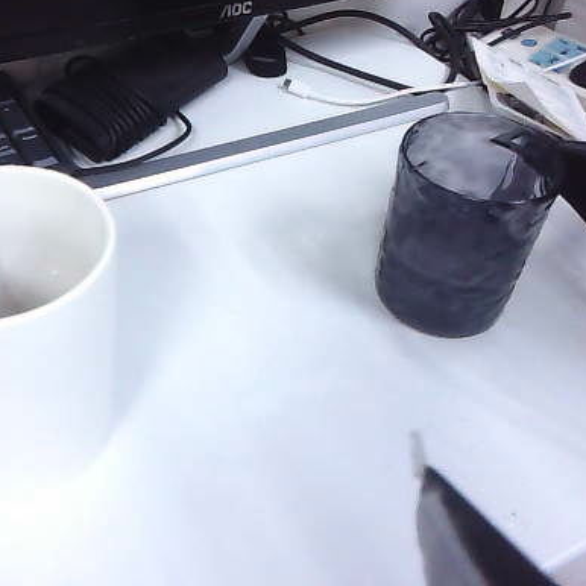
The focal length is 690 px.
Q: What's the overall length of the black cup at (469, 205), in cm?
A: 11.9cm
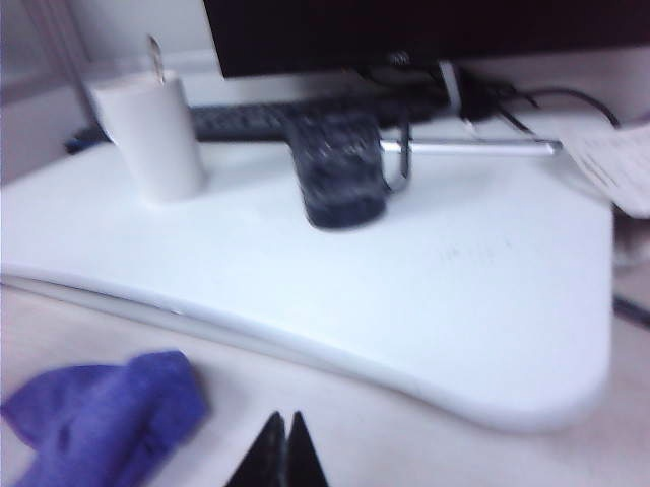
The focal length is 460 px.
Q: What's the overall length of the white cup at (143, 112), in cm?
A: 14.5cm
